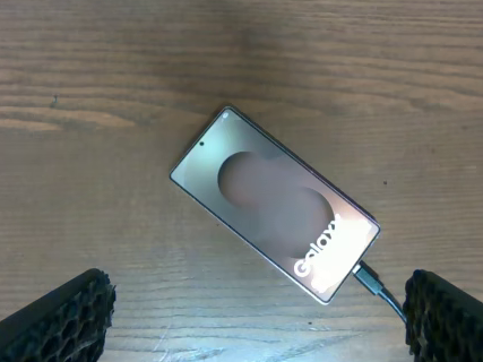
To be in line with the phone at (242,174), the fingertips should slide 15 millimeters left.
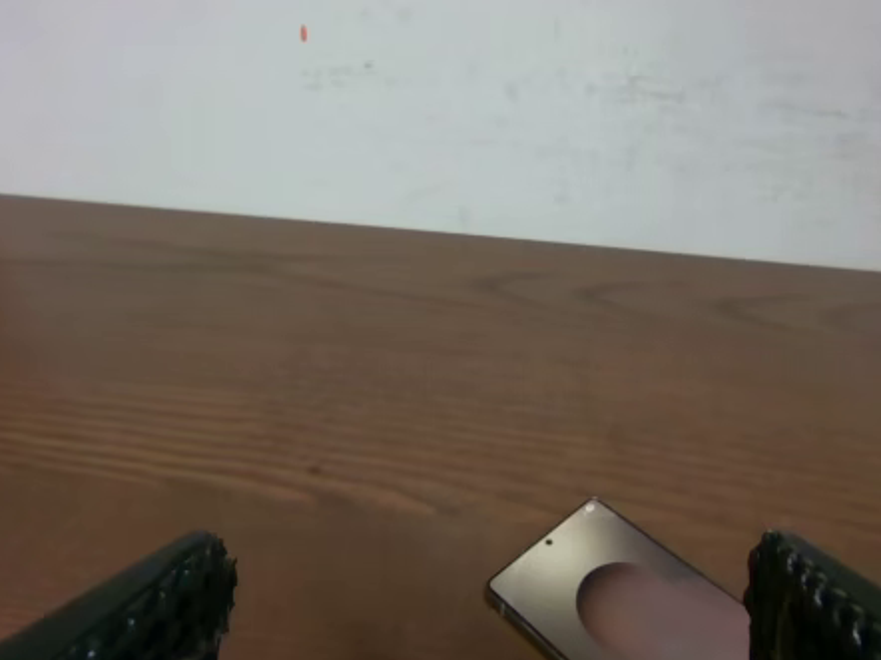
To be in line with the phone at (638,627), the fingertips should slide 59 millimeters right.
